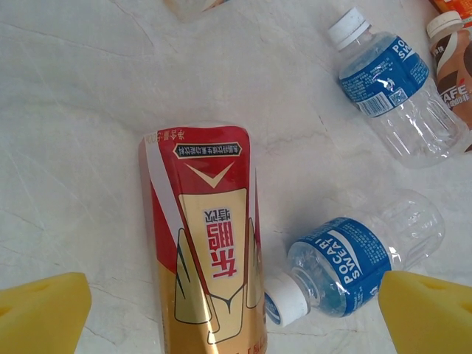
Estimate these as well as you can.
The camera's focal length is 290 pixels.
<question>Relative to the red-and-gold plastic bottle at column 210, row 251, is the gripper on the right? Write 1 for yes and 0 for no.</question>
<answer>1</answer>
<question>Can you tell me if the blue-labelled bottle at column 354, row 254 is right or left of the red-and-gold plastic bottle at column 210, row 251 in this shot?</question>
<answer>Right</answer>
